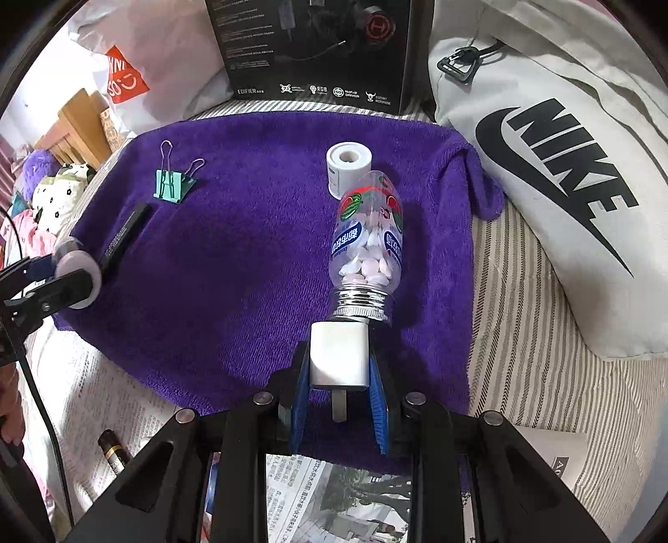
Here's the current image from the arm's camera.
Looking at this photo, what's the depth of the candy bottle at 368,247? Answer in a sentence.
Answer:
The candy bottle at 368,247 sits about 0.115 m away.
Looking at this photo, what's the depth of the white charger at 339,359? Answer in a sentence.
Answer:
The white charger at 339,359 sits about 0.104 m away.
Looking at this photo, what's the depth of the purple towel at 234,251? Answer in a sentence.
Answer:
The purple towel at 234,251 sits about 0.158 m away.
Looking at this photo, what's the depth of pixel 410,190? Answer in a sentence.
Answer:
Pixel 410,190 sits about 0.165 m away.
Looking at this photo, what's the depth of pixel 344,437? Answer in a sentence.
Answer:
Pixel 344,437 sits about 0.107 m away.
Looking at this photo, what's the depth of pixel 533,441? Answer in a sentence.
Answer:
Pixel 533,441 sits about 0.099 m away.
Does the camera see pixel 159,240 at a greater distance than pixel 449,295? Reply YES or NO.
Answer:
YES
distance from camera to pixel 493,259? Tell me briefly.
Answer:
Looks like 0.153 m.
